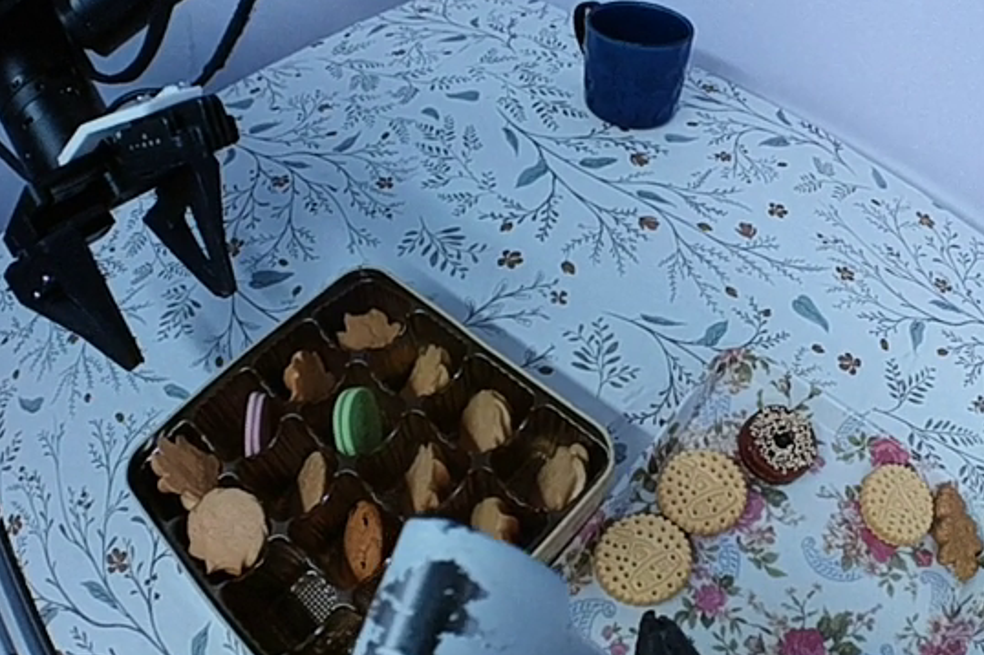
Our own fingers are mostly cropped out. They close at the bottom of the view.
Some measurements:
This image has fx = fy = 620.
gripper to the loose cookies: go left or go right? Right
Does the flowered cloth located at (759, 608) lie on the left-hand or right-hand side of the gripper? Right
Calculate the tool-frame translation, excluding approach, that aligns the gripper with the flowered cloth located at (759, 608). Right 116 mm, then down 155 mm
